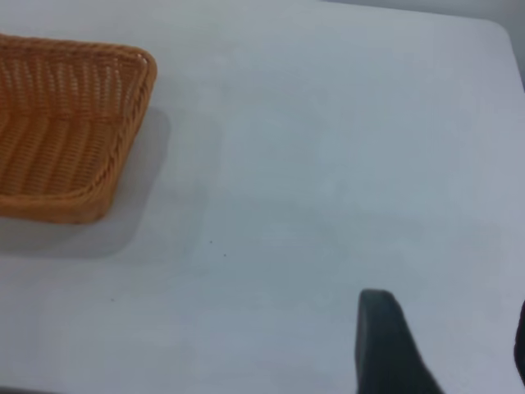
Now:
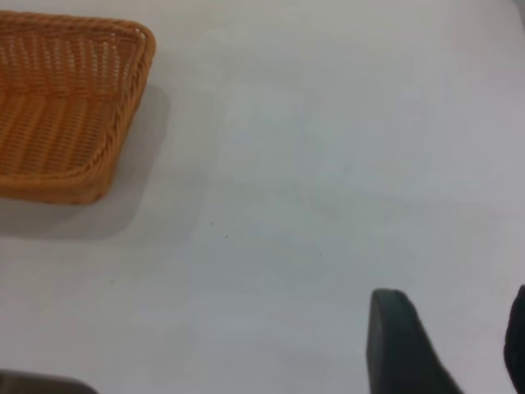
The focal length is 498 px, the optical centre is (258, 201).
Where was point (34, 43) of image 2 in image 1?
[38, 67]
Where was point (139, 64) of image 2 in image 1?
[141, 88]
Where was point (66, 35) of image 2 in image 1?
[70, 60]
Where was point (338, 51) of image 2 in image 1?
[334, 75]
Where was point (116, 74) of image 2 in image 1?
[118, 97]
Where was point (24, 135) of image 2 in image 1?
[27, 156]
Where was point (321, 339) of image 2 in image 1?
[318, 357]
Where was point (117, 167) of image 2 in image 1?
[118, 188]
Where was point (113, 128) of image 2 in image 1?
[115, 150]
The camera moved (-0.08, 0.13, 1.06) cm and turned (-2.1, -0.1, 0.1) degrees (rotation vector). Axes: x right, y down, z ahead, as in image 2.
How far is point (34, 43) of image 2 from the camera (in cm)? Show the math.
In image 1: (38, 67)
Lens distortion: small
With the camera's turn undone = (38, 67) rotated by (2.1, 0.1, -0.1) degrees = (36, 48)
Shift in y = 48 - 43 = 5 px, too small to triangulate
Depth ≈ 51.2 cm
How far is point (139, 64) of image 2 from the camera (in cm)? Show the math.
In image 1: (141, 88)
Lens distortion: small
With the camera's turn undone = (141, 88) rotated by (2.1, 0.1, -0.1) degrees = (141, 69)
Shift in y = 69 - 64 = 5 px, too small to triangulate
Depth ≈ 47.3 cm
